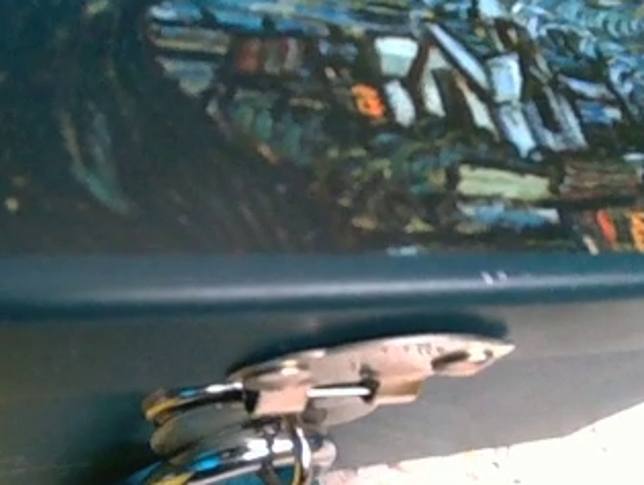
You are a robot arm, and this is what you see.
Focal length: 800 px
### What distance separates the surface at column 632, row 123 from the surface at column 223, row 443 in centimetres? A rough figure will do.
5 cm.

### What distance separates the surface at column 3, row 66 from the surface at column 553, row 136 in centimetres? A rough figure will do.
4 cm.

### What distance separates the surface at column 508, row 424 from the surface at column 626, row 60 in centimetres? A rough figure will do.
6 cm.

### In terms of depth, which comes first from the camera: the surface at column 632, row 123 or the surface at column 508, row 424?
The surface at column 632, row 123.

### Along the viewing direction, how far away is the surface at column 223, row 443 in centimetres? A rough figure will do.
8 cm.

